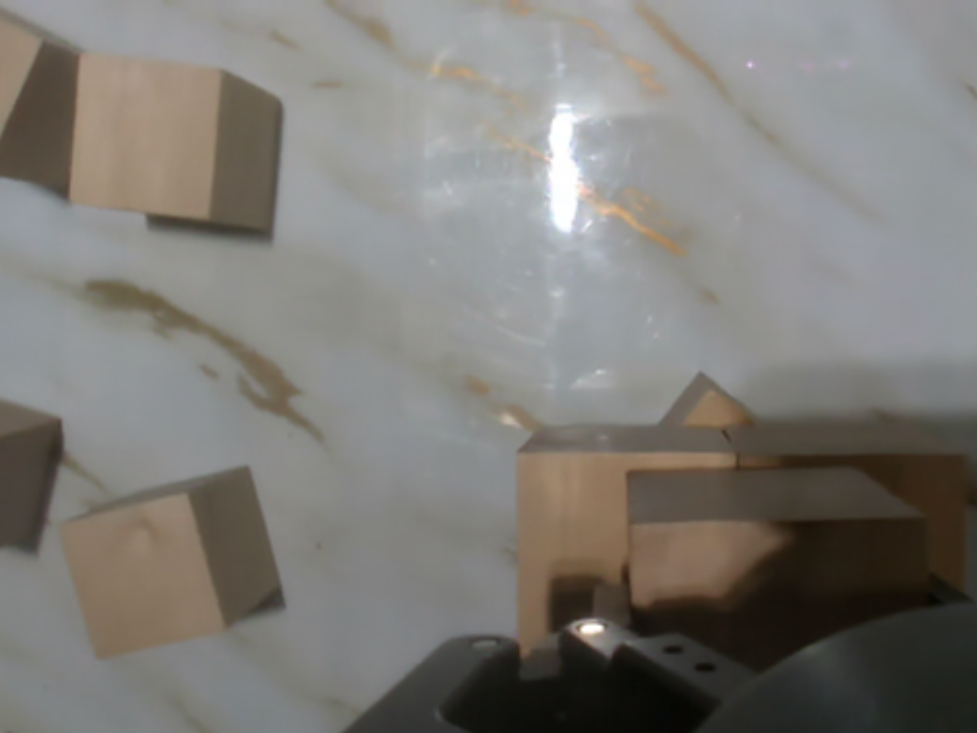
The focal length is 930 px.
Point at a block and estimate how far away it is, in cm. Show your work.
Pixel: (166, 551)
Endpoints: (151, 489), (192, 637)
Span in the image = √((192 - 151)² + (637 - 489)²) = 154 px
True span ≈ 5.3 cm
Distance = focal length × true span / span in the image = 930 × 5.3 / 154 = 32.0 cm
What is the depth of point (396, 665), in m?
0.38
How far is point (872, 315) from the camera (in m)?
0.35
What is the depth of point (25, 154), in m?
0.33
